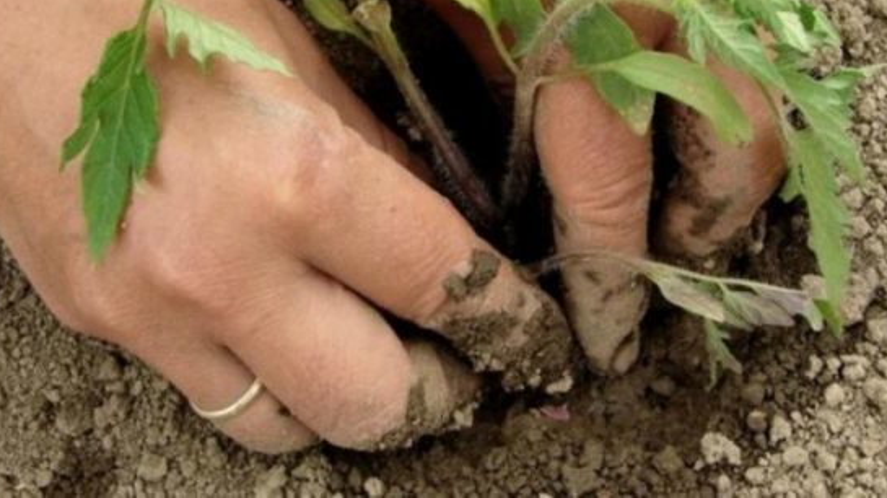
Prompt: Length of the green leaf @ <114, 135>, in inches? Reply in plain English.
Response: At full length, the green leaf @ <114, 135> measures close to 2.0 inches.

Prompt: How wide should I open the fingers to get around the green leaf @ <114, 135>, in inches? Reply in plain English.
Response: The span of the green leaf @ <114, 135> from edge to edge is 0.7 inches.

